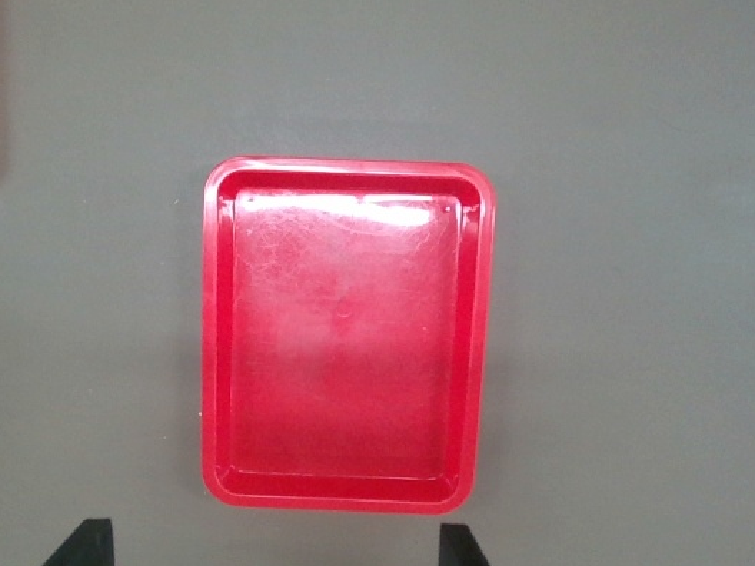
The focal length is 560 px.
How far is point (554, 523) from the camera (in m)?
0.57
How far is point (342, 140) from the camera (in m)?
0.52
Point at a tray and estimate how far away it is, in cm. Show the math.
Location: (348, 266)
Endpoints: (339, 509), (350, 161)
Apparent size = √((350 - 339)² + (509 - 161)²) = 348 px
Real size ≈ 32.9 cm
Distance from the camera = focal length · real size / apparent size = 560 · 32.9 / 348 = 52.9 cm
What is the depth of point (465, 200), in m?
0.52
